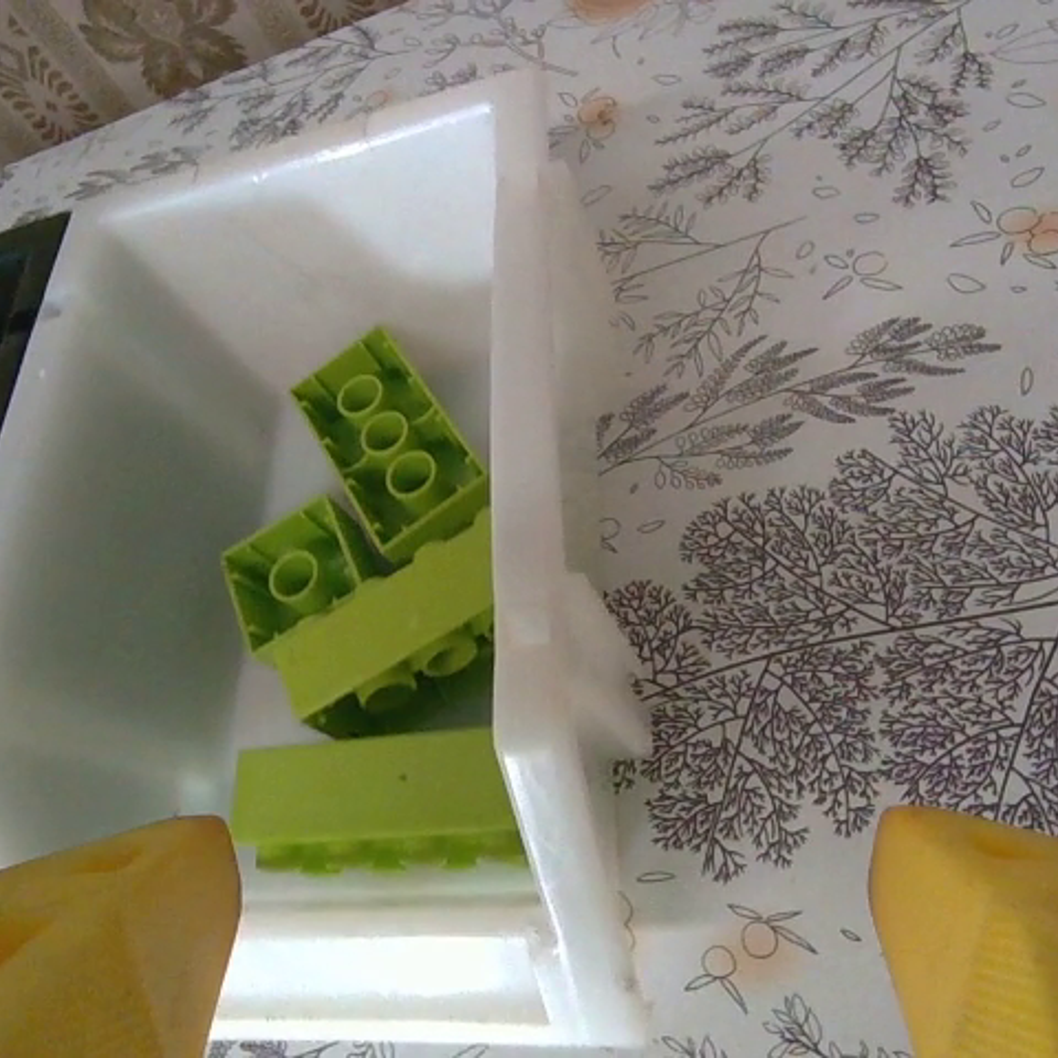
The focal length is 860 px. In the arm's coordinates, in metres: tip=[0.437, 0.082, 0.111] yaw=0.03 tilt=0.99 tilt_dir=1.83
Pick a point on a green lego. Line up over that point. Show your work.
Green lego: pixel (417, 486)
Spot straight below the gripper: (704, 922)
Error right in the picture ≈ -0.057 m
Error up in the picture ≈ 0.101 m
Picture right, in the arm's axes = (cos(yaw), sin(yaw)) = (cos(0.03), sin(0.03)) = (1.000, 0.030)
Picture up, in the arm's axes = (-sin(yaw), cos(yaw)) = (-0.030, 1.000)
Move = error right × picture right + error up × picture up = -0.057 × (1.000, 0.030) + 0.101 × (-0.030, 1.000) = (-0.060, 0.099) m
New position = tip + move = (0.437, 0.082) + (-0.060, 0.099) = (0.377, 0.181) m
Length of the move = √((-0.060)² + 0.099²) = 0.116 m
Lined up to begin with (within 0.02 m)? 0.116 ≥ 0.02, so no
